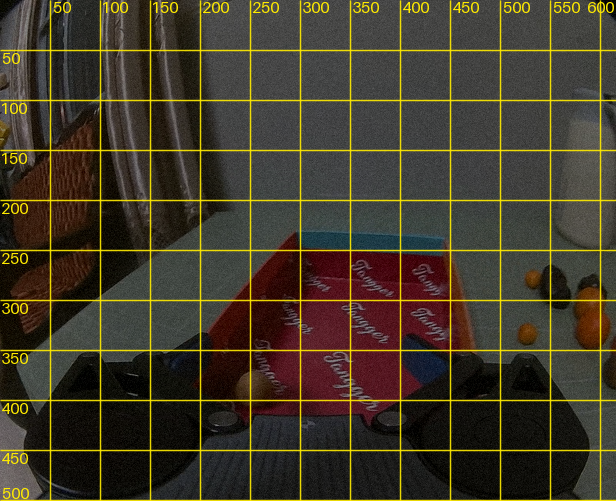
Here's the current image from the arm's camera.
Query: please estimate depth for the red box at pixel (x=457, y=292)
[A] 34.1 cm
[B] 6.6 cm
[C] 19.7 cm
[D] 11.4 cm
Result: [C]
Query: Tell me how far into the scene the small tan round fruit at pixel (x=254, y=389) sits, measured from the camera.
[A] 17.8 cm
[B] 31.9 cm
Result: [A]
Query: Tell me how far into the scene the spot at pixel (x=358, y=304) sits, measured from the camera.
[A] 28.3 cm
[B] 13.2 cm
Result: [A]
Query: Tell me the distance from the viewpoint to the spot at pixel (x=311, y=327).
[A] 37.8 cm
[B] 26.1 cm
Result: [B]
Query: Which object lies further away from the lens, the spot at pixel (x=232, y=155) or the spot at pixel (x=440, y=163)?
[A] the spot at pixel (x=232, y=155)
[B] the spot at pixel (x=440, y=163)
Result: [A]
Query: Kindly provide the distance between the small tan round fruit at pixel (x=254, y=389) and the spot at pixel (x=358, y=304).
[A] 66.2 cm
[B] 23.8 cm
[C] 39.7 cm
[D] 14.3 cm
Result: [D]
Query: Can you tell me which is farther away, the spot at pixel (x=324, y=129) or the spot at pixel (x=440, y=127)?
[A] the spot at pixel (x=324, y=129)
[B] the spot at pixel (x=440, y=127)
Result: [A]
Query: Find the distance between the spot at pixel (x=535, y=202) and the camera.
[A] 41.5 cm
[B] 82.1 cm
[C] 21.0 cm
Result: [A]
